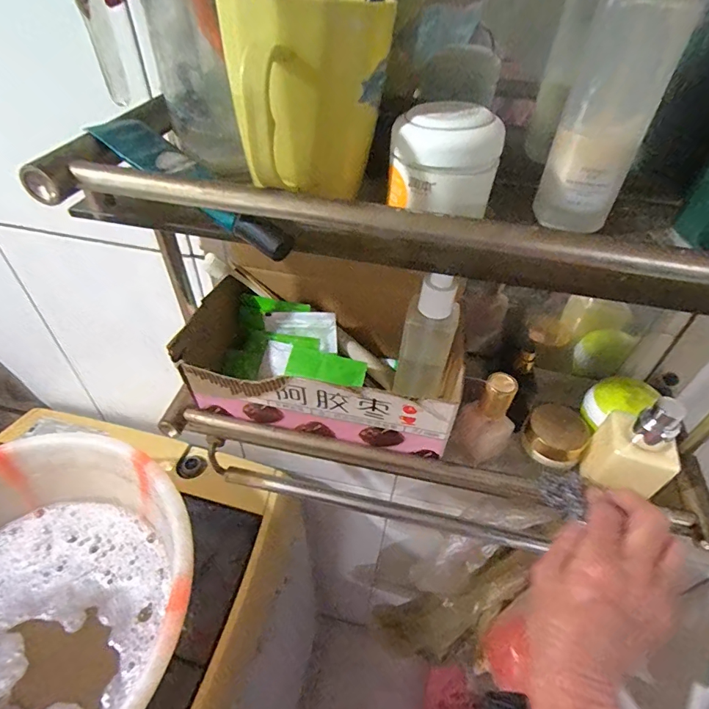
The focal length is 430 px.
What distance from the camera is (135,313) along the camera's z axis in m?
0.678

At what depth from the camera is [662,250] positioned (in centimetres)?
19.8

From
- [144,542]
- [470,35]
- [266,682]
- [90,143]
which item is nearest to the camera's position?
[90,143]

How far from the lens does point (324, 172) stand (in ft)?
0.790

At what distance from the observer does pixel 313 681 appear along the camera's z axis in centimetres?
107.3

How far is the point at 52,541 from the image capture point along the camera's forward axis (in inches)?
20.85

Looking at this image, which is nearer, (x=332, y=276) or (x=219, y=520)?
(x=332, y=276)

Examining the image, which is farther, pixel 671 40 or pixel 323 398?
pixel 323 398

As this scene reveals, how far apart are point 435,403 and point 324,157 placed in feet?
0.608

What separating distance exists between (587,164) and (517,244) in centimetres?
7.7

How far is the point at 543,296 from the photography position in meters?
0.515

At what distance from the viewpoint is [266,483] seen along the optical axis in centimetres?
48.9

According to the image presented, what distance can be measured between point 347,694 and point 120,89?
1.283 meters

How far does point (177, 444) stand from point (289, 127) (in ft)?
1.798

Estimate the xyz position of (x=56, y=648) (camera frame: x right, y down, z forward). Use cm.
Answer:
(-31.5, 31.2, 46.1)

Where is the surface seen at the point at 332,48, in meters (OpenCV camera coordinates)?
(-0.010, -0.138, 0.196)

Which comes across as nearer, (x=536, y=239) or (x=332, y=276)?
(x=536, y=239)

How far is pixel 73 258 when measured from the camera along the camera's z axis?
0.535 metres

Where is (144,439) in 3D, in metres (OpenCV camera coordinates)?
(-0.311, 0.126, 0.646)

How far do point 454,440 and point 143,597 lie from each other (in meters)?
0.398

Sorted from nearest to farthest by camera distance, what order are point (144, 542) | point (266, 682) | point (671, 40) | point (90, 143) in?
point (671, 40) → point (90, 143) → point (144, 542) → point (266, 682)

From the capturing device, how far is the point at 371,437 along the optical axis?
372 millimetres

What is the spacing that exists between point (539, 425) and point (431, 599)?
45.4 cm
